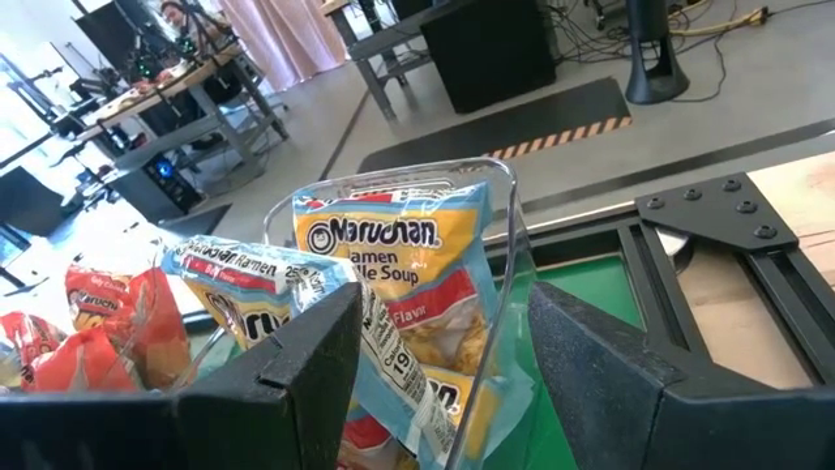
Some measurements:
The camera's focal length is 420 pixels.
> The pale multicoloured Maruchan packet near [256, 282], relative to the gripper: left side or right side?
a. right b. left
b.
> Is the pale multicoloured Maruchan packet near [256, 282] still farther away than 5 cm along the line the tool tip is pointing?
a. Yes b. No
b.
